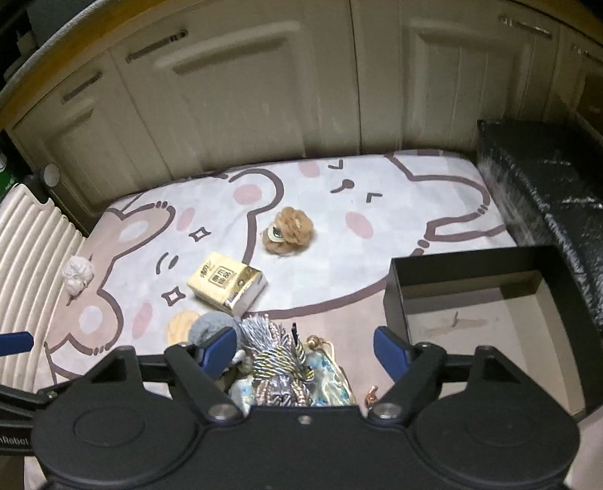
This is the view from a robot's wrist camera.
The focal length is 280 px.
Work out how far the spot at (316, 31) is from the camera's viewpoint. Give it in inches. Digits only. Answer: 10.7
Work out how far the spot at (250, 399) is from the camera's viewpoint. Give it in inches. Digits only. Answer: 8.2
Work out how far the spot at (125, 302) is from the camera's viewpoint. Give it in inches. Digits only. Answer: 12.7
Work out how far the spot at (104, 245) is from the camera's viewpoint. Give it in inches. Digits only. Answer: 16.1
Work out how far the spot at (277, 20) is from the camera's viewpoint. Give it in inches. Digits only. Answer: 10.1
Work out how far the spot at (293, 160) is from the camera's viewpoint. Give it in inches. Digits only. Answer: 17.0
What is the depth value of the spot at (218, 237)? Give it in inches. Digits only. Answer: 14.3
